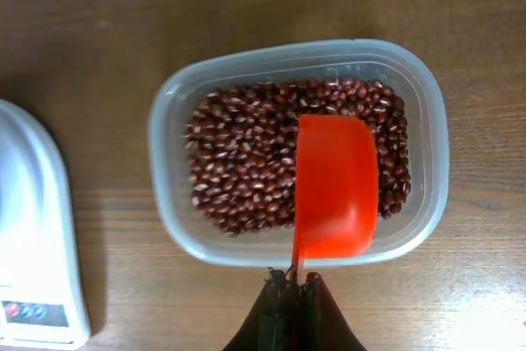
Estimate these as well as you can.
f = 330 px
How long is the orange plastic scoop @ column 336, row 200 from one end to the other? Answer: roughly 0.054 m
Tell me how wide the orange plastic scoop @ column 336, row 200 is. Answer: roughly 0.029 m
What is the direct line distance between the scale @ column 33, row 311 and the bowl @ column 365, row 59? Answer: roughly 0.343 m
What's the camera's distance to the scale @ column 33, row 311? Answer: roughly 0.284 m
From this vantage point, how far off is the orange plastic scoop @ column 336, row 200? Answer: roughly 0.112 m
